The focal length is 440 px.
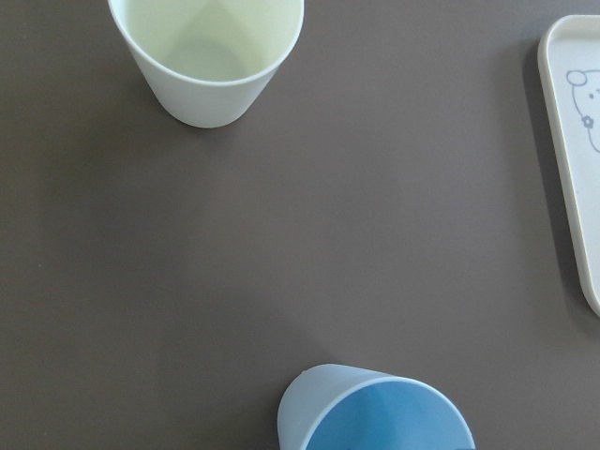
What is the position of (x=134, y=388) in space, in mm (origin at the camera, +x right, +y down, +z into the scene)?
(-85, 82, 223)

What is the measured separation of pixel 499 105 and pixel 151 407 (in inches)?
11.23

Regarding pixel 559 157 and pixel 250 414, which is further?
pixel 559 157

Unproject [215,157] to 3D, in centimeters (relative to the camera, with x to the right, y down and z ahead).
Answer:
(-4.8, -3.9, 24.7)

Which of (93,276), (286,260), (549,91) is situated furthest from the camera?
(549,91)

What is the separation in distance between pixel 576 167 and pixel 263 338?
0.246m

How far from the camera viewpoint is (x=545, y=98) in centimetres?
30.5

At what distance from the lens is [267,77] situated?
7.18 inches

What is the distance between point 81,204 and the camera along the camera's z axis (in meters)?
0.227

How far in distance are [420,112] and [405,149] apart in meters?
0.028

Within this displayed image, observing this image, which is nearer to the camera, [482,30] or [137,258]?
[137,258]

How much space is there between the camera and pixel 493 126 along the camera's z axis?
0.966ft

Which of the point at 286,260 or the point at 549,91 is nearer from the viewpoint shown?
the point at 286,260

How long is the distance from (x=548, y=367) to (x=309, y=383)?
172mm

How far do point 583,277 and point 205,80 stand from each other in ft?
0.895

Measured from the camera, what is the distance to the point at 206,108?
0.202m

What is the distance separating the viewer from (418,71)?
0.285m

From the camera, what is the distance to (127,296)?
22.7 centimetres

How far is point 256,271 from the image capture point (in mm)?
245

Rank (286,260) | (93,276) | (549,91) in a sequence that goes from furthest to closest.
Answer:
(549,91) > (286,260) > (93,276)

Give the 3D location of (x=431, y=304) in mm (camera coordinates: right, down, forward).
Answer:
(81, 47, 268)

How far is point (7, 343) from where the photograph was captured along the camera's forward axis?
8.32 inches

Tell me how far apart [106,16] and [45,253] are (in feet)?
0.439
